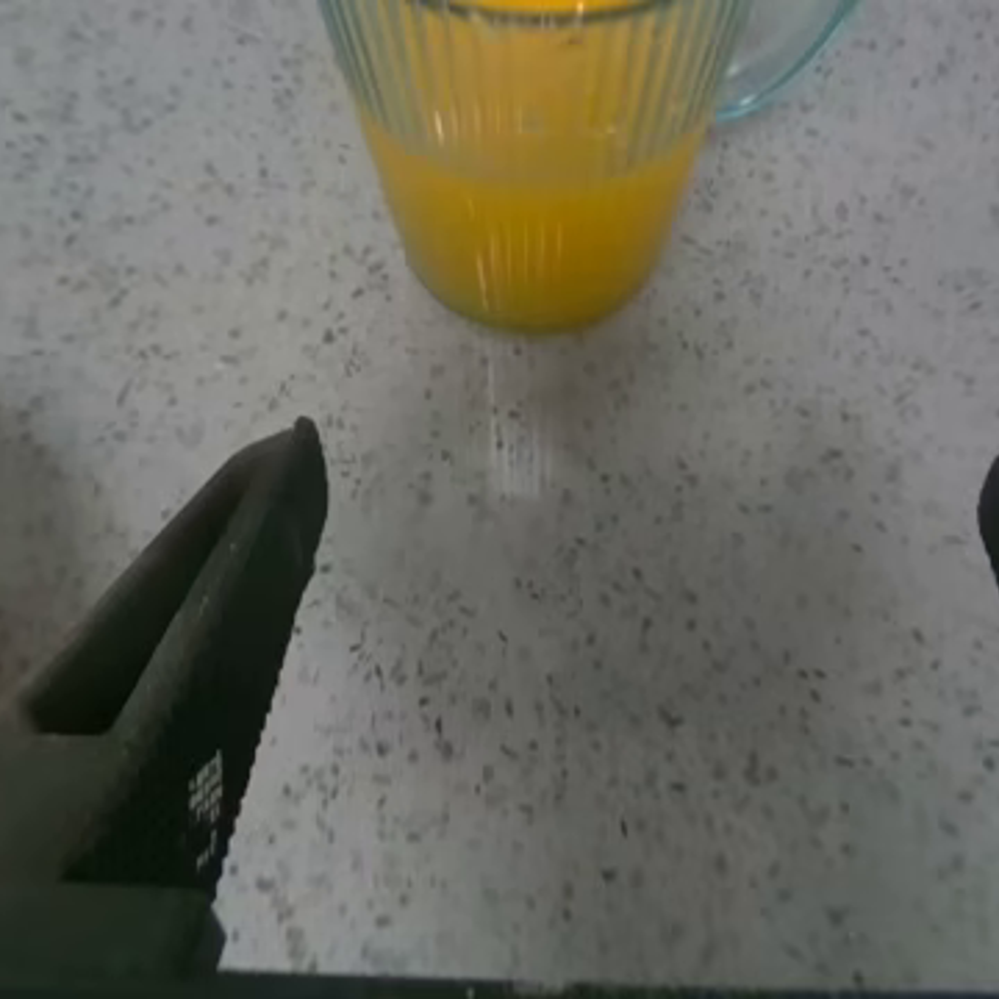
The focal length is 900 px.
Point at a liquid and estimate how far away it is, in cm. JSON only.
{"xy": [531, 120], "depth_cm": 15.0}
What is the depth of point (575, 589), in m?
0.21
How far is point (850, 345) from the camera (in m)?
0.23
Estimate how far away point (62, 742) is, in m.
0.07
